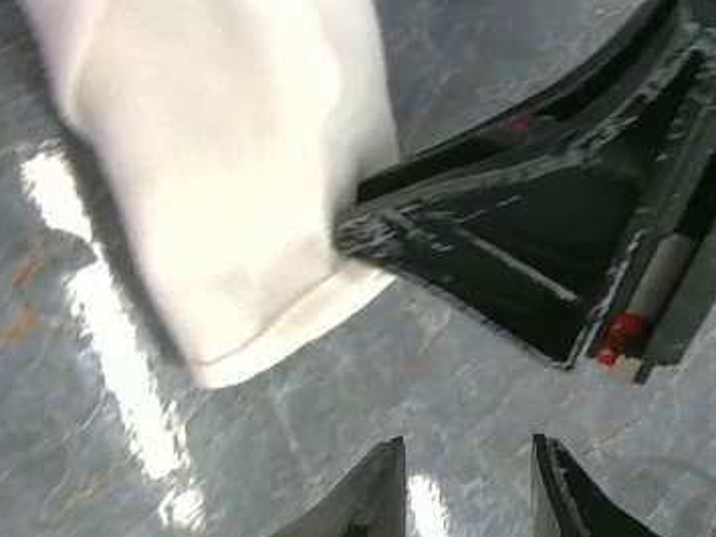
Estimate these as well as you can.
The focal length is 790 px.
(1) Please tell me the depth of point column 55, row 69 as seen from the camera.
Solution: Measured from the camera, point column 55, row 69 is 19.6 cm away.
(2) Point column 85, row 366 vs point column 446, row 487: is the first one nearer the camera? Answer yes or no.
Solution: Yes.
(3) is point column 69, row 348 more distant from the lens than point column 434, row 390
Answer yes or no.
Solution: No.
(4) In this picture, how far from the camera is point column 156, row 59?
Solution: Measured from the camera, point column 156, row 59 is 20.5 cm away.
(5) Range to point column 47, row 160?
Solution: The photo places point column 47, row 160 at a depth of 20.9 cm.
